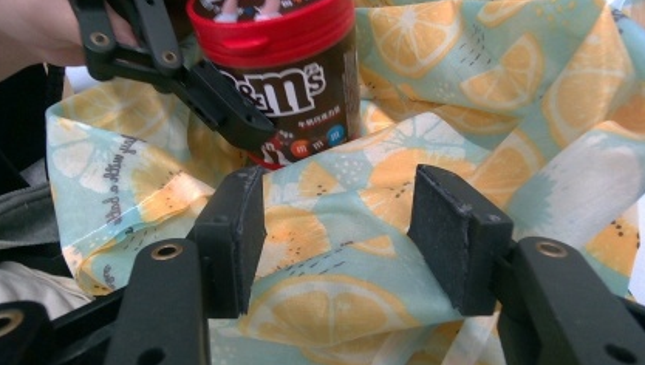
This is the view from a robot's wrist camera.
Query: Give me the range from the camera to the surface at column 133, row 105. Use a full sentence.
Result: The surface at column 133, row 105 is at a depth of 16.3 cm.
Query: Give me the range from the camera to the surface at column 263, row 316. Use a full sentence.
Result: The surface at column 263, row 316 is at a depth of 9.0 cm.
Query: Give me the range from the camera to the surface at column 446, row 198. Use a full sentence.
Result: The surface at column 446, row 198 is at a depth of 8.1 cm.
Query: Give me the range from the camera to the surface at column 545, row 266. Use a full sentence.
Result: The surface at column 545, row 266 is at a depth of 6.3 cm.
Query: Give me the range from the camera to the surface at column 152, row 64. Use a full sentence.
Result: The surface at column 152, row 64 is at a depth of 13.2 cm.
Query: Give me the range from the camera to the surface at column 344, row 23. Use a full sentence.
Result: The surface at column 344, row 23 is at a depth of 13.3 cm.
